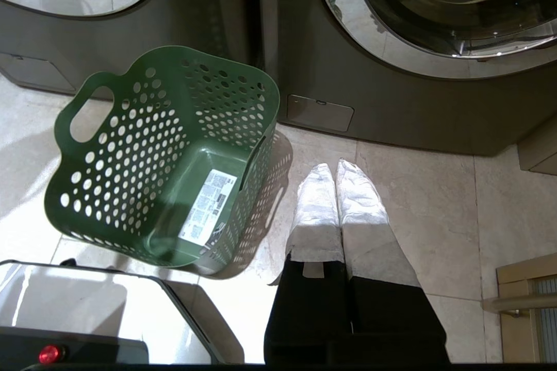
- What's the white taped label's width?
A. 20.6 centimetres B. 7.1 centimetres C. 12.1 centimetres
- B.
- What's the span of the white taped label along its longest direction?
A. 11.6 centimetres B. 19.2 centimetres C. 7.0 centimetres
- B.
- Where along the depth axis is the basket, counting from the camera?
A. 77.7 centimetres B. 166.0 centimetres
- A.
